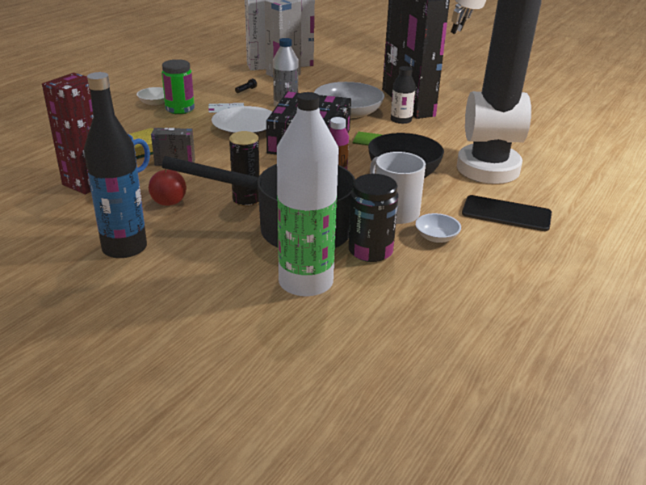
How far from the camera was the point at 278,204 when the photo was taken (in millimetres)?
1037

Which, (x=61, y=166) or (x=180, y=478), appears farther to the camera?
(x=61, y=166)

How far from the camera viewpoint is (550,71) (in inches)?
78.79

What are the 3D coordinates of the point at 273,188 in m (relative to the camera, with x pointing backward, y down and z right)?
(-1.278, -0.098, -0.091)

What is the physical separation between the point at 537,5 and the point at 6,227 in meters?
1.02

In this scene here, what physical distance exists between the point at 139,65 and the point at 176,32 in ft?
1.03

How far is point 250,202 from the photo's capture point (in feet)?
4.31

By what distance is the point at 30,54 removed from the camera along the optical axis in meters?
2.02

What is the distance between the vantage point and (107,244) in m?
1.16

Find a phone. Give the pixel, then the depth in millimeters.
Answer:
(507, 212), 1309 millimeters

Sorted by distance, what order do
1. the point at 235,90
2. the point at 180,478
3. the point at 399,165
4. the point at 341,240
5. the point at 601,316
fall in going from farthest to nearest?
the point at 235,90, the point at 399,165, the point at 341,240, the point at 601,316, the point at 180,478

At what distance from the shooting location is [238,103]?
1.74 meters

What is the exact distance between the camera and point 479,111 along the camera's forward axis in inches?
53.47

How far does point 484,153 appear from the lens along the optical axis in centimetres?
141.6

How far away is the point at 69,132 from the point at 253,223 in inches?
14.88

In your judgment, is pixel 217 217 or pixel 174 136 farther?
pixel 174 136

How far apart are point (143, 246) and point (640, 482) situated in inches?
32.11

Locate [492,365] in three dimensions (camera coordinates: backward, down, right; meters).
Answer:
(-0.972, 0.171, 0.235)
